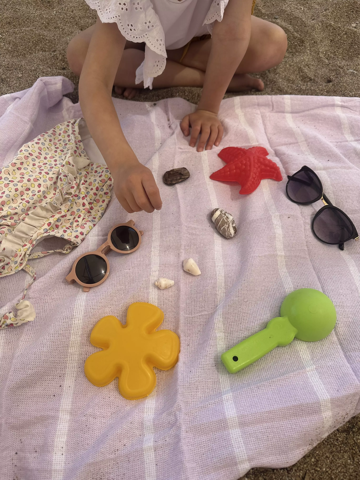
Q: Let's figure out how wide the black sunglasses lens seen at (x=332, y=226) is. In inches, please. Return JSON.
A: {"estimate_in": 2.3}
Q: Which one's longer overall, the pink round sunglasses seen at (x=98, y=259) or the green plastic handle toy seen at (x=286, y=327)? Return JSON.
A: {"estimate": "green plastic handle toy"}
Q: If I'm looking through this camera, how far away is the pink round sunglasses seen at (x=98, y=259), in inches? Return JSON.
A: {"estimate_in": 24.6}
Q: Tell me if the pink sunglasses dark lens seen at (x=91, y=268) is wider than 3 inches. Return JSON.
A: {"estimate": false}
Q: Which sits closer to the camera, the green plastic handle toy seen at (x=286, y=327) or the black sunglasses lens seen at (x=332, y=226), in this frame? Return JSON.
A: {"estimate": "green plastic handle toy"}
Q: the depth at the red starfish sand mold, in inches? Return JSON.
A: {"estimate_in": 27.1}
